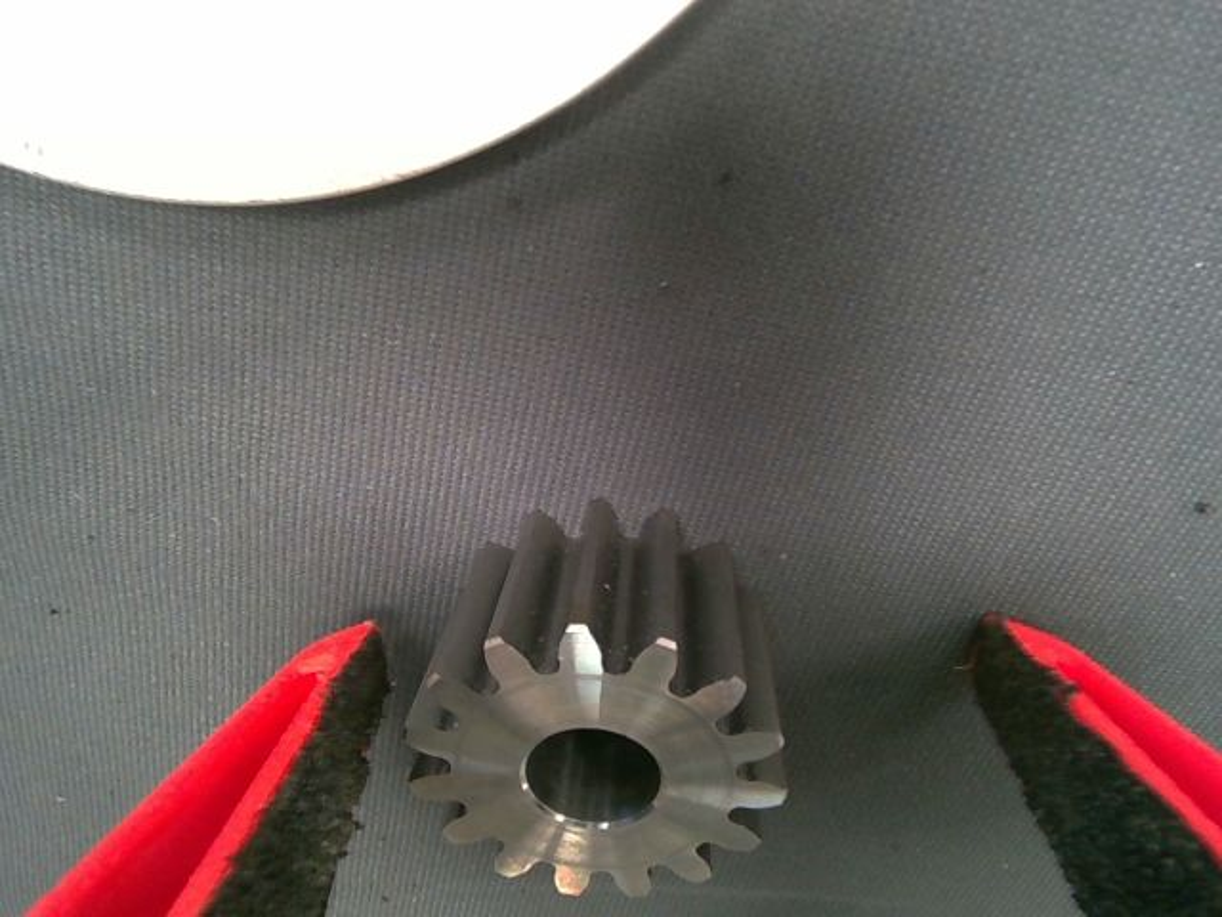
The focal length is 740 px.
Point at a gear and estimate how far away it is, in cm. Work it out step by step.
Pixel: (592, 715)
Opposite edges: (407, 733), (771, 672)
Size in the image = √((771 − 407)² + (733 − 672)²) = 369 px
Physical size ≈ 3.9 cm
Depth = focal length × physical size ÷ size in the image = 740 × 3.9 ÷ 369 = 7.8 cm
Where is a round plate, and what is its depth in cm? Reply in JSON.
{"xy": [210, 104], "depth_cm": 6.7}
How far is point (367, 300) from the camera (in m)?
0.081
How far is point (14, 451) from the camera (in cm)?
9.2
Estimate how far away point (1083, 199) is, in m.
0.073
